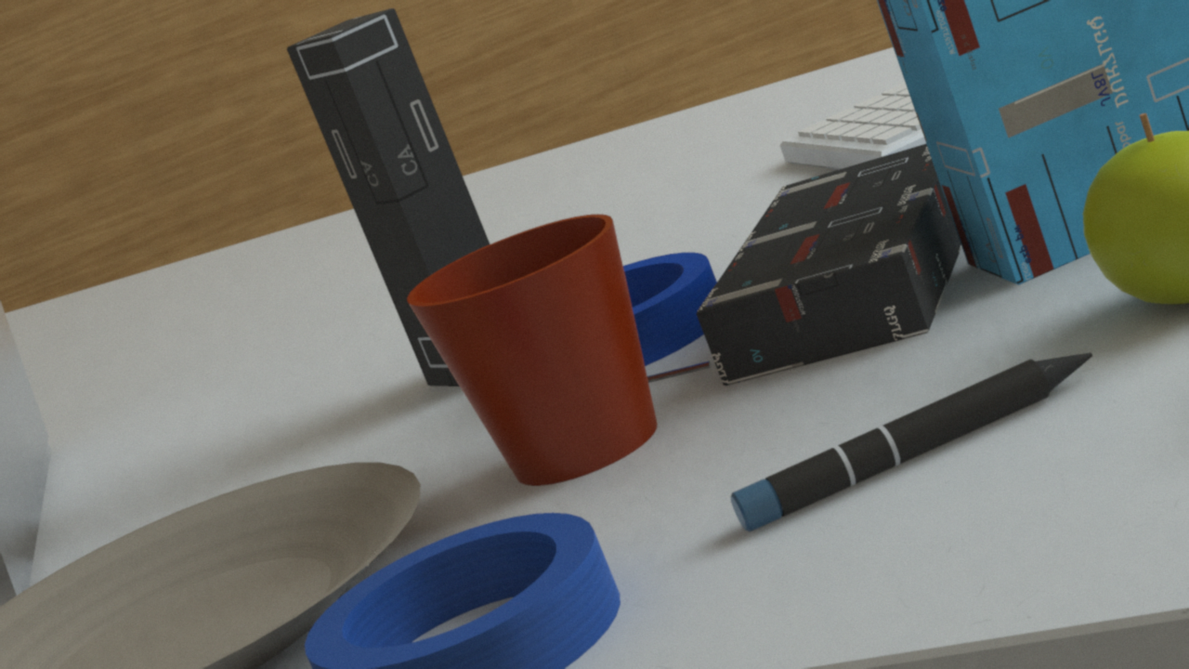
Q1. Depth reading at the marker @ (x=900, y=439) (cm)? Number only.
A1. 71.5

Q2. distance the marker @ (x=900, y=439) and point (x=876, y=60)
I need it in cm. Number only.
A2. 75.3

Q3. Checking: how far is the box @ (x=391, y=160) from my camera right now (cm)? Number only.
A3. 99.6

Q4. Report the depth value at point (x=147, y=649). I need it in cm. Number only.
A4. 82.3

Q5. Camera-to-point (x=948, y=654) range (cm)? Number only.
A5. 58.1

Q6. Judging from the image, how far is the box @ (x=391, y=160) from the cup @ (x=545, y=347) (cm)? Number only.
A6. 21.5

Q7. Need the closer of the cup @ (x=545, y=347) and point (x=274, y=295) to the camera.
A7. cup @ (x=545, y=347)

